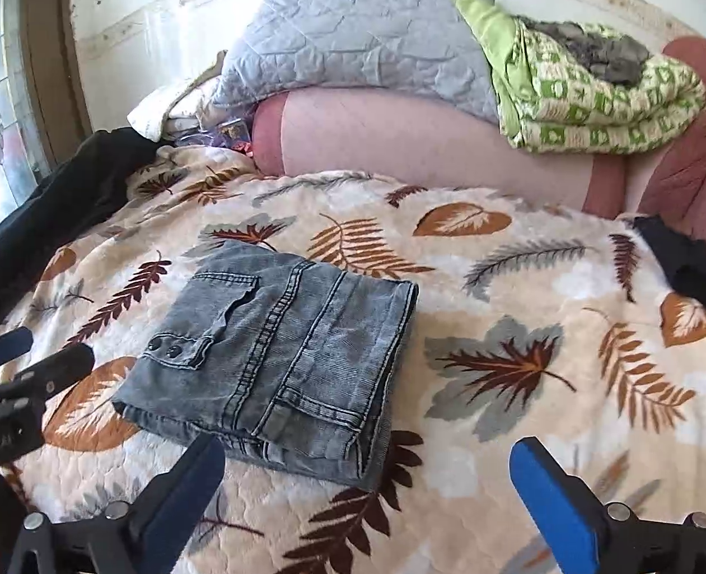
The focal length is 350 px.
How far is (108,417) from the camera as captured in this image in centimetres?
25.0

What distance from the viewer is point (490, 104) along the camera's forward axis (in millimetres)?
509

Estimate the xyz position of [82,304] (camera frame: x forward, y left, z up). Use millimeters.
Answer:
(372, 378, -8)

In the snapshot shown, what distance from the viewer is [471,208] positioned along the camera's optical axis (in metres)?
0.529

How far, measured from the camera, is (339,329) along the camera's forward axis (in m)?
0.268

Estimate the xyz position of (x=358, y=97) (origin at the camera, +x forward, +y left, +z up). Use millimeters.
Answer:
(603, -8, 374)

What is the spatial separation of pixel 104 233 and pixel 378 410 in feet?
1.931

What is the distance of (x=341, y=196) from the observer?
1.828ft

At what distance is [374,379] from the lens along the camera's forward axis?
0.764 ft

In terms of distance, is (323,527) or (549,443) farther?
(549,443)

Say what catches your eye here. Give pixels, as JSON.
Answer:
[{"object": "small dark cloth", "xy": [688, 266]}]

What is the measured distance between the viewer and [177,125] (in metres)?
0.695

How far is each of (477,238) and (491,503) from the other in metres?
0.349

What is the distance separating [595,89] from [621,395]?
460 mm

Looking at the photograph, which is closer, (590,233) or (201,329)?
(201,329)

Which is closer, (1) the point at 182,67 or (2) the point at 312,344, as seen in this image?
(2) the point at 312,344

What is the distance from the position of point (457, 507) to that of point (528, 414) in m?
0.104

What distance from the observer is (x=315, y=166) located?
2.202ft
